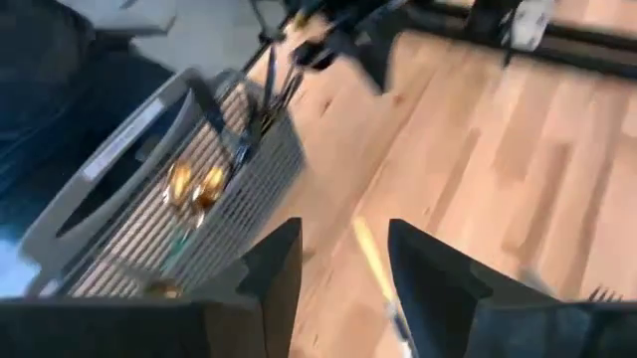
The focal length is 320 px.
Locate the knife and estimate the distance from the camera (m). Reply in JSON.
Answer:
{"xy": [373, 261], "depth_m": 0.410}

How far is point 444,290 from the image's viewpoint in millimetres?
69

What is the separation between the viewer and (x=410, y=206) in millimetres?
436

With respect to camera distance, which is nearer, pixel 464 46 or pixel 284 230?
pixel 284 230

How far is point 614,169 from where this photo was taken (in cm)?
41.2

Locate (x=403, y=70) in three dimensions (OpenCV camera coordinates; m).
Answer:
(0.148, -0.181, 0.547)

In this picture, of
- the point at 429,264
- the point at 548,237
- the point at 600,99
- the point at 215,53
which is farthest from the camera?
the point at 215,53

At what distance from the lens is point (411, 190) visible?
44.6cm

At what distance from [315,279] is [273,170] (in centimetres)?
14.9

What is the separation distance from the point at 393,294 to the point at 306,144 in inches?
9.99

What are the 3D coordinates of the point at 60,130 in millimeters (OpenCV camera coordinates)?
(-575, -102, 717)

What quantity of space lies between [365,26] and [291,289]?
320mm

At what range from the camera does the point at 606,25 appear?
511mm

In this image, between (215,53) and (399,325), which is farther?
(215,53)

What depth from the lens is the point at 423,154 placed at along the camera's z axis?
46.8cm

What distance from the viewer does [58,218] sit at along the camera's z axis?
0.955 feet

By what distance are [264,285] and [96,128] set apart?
2.881 feet

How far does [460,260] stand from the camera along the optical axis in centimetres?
7.4
